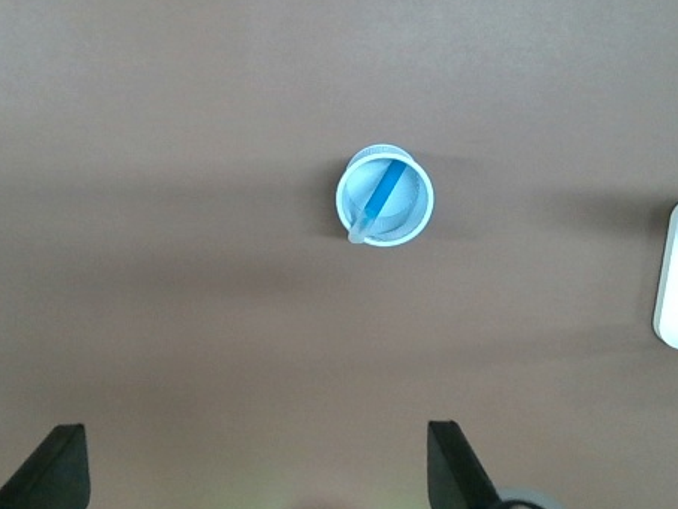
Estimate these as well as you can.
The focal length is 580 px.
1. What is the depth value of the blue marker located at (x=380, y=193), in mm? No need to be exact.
Somewhere near 575 millimeters.
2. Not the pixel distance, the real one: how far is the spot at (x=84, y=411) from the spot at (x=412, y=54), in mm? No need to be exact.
Looks like 592 millimeters.
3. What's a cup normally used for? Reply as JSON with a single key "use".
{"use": "holding drinks or small items"}
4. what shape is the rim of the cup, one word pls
Round
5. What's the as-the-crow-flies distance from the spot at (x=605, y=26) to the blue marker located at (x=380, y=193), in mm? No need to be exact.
Best guess: 282 millimeters.
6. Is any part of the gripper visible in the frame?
Yes, its two dark fingers show at the bottom edge.
